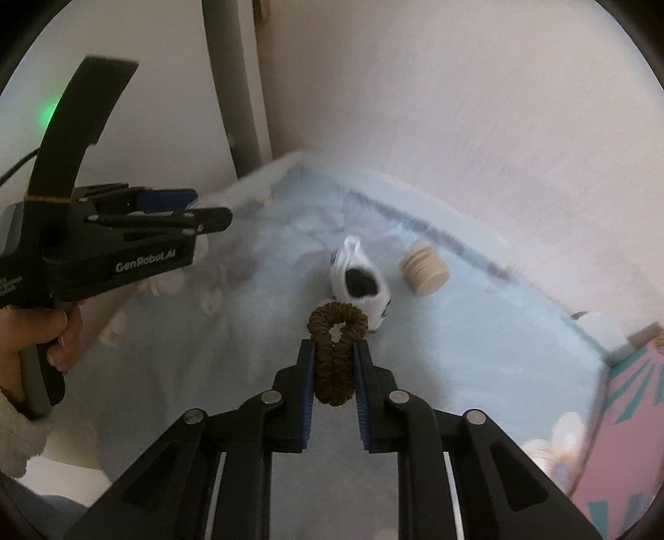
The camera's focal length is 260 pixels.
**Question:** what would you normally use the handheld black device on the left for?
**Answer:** gripping and picking things up

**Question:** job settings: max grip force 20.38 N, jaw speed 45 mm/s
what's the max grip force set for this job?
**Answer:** the max grip force is set to 20.38 N.

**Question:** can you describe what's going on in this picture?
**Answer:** a black gripper is reaching over a table with a light blue floral covering, with a brown braided loop between its jaws. a small white item with a black opening and a tan cylinder sit further back near a pale wall. on the left a hand holds another black gripper device, and part of a pink and teal box shows on the right.

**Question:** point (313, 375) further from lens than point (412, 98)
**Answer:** Nope.

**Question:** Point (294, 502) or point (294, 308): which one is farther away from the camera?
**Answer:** Point (294, 308).

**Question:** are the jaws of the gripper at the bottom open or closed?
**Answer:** partly closed, with a small gap

